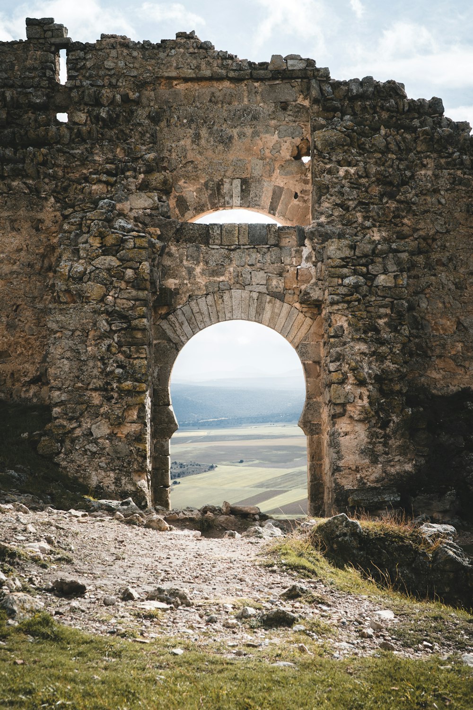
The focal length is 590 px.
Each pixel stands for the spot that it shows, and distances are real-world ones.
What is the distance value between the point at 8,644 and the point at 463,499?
6.91m

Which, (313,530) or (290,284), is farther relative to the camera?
(290,284)

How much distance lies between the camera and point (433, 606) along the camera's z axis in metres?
5.07

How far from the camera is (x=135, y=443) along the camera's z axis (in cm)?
791

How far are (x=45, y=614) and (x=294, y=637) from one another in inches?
64.5

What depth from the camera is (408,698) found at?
10.8 ft

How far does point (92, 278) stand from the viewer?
8.16 m

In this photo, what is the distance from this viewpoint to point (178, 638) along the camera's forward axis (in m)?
3.79

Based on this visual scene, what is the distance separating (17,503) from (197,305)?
401 cm

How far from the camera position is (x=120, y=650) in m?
3.46

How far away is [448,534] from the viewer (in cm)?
634

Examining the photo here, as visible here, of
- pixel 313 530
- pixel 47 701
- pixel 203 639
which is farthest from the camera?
pixel 313 530

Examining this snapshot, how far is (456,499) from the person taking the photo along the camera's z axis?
8.33 meters

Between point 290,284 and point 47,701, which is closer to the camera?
point 47,701

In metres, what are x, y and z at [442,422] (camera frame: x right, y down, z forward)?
(3.12, 1.03, 8.88)

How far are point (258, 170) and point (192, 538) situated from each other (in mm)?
6063

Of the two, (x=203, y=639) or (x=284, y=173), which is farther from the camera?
(x=284, y=173)

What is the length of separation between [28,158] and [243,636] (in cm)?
775

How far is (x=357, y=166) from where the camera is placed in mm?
9203

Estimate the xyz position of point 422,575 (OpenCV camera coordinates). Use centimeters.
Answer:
(181, 215, 572)

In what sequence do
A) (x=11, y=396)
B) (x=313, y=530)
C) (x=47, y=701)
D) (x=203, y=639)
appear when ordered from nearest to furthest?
(x=47, y=701) < (x=203, y=639) < (x=313, y=530) < (x=11, y=396)

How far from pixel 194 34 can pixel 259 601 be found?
348 inches

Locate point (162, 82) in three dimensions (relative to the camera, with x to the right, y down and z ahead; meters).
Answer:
(-1.22, -4.50, 9.70)
